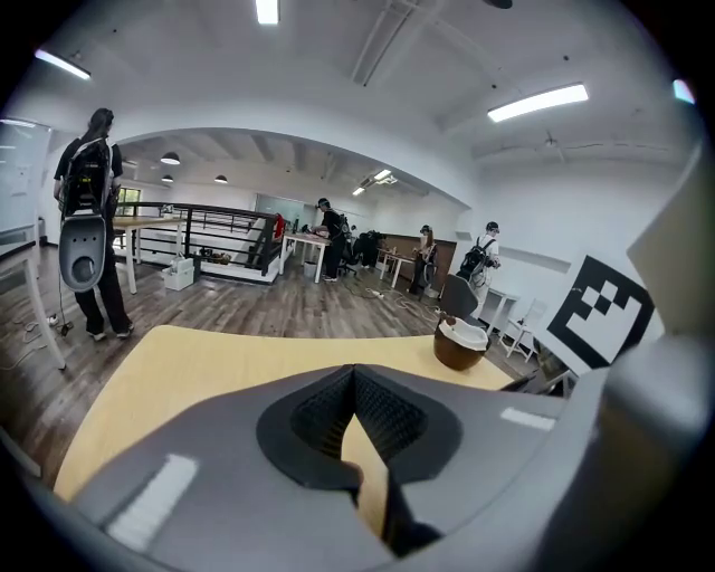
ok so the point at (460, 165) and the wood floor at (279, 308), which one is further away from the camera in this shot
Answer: the point at (460, 165)
